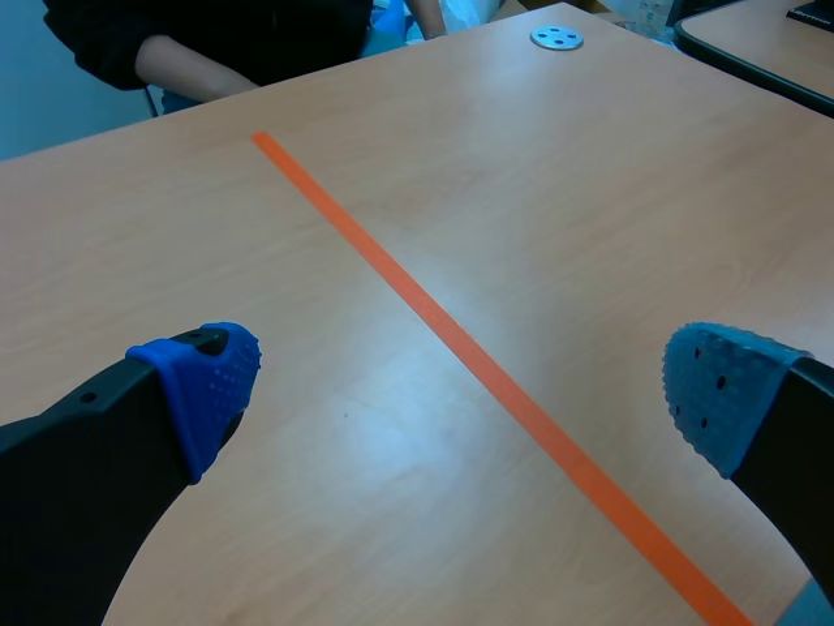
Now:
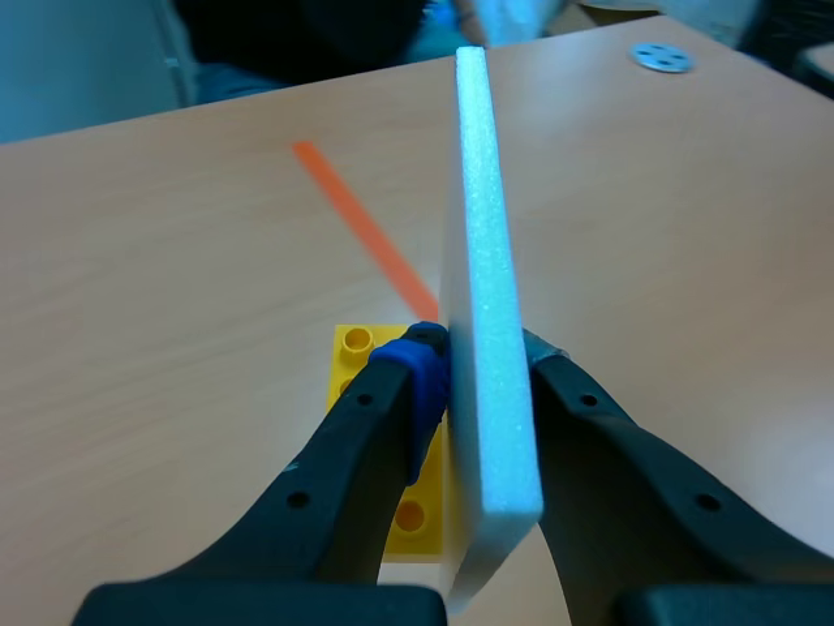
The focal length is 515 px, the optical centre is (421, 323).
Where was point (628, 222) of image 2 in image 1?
[523, 167]
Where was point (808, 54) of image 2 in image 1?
[683, 21]
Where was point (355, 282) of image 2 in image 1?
[308, 228]
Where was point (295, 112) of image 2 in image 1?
[252, 111]
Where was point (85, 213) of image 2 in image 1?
[94, 200]
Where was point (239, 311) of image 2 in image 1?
[221, 255]
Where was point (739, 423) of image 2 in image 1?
[598, 294]
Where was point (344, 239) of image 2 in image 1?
[298, 199]
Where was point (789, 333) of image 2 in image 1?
[642, 232]
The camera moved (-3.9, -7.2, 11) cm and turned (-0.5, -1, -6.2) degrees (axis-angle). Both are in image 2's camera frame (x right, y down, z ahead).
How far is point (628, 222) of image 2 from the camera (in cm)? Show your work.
Same point in image 1: (523, 167)
Lens distortion: small
Corrected for the turn = (523, 167) rotated by (0.5, 1, 6.2) degrees = (549, 174)
Shift in x = 549 − 628 = -79 px
Pixels from centre = 549 − 421 = 128 px
Depth = (focal length × move right − pixels from centre × move ahead) ÷ shift = (515 × (-3.9) − 128 × 11) ÷ (-79) = (-2008.5 − 1408) ÷ (-79) = -3416.5 ÷ (-79) = 43.2 cm
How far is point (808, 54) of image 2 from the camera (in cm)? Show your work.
Same point in image 1: (683, 21)
Lens distortion: small
Corrected for the turn = (683, 21) rotated by (0.5, 1, 6.2) degrees = (728, 43)
Shift in x = 728 − 808 = -80 px
Pixels from centre = 728 − 421 = 307 px
Depth = (focal length × move right − pixels from centre × move ahead) ÷ shift = (515 × (-3.9) − 307 × 11) ÷ (-80) = (-2008.5 − 3377) ÷ (-80) = -5385.5 ÷ (-80) = 67.3 cm
